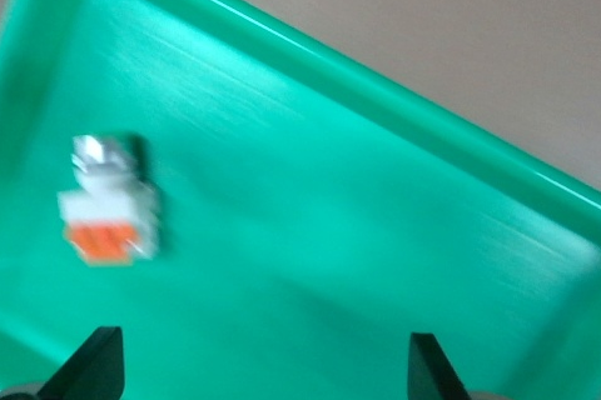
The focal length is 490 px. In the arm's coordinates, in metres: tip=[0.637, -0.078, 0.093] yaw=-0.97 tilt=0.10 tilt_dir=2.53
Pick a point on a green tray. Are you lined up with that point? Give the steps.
Green tray: pixel (344, 218)
Where the gripper would land: (294, 271)
Offset right in the image ≈ 0.027 m
Offset up in the image ≈ 0.029 m
Image right, in the arm's axes = (cos(yaw), sin(yaw)) = (cos(-0.97), sin(-0.97)) = (0.565, -0.825)
Image up, in the arm's axes = (-sin(yaw), cos(yaw)) = (0.825, 0.565)
Move = offset right * image right + offset up * image up = 0.027 * (0.565, -0.825) + 0.029 * (0.825, 0.565) = (0.039, -0.006) m
New position = tip + move = (0.637, -0.078) + (0.039, -0.006) = (0.676, -0.084) m
Length of the move = sqrt(0.039^2 + (-0.006)^2) = 0.039 m
Lined up (within 0.02 m)? 0.039 >= 0.02, so no
